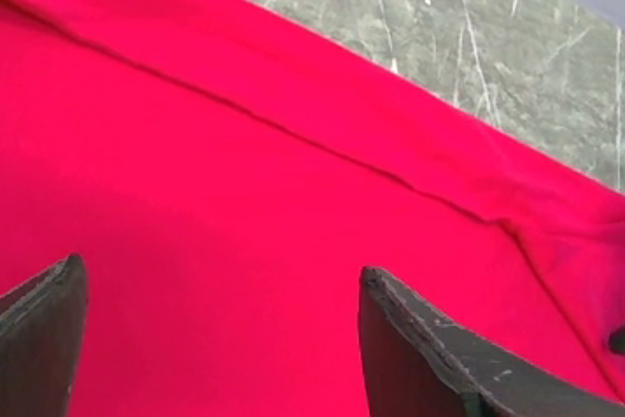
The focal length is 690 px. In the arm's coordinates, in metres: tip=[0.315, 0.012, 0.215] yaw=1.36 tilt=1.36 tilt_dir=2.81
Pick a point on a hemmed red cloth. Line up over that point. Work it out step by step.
Hemmed red cloth: pixel (88, 100)
Where the gripper would land: (22, 401)
Error right in the picture ≈ 0.010 m
Error up in the picture ≈ 0.160 m
Picture right, in the arm's axes = (cos(yaw), sin(yaw)) = (cos(1.36), sin(1.36)) = (0.209, 0.978)
Picture up, in the arm's axes = (-sin(yaw), cos(yaw)) = (-0.978, 0.209)
Move = error right × picture right + error up × picture up = 0.010 × (0.209, 0.978) + 0.160 × (-0.978, 0.209) = (-0.154, 0.043) m
Goal = tip + move = (0.315, 0.012) + (-0.154, 0.043) = (0.161, 0.055) m
Distance to move = √((-0.154)² + 0.043²) = 0.160 m
Already lined up (within 0.02 m)? 0.160 ≥ 0.02, so no
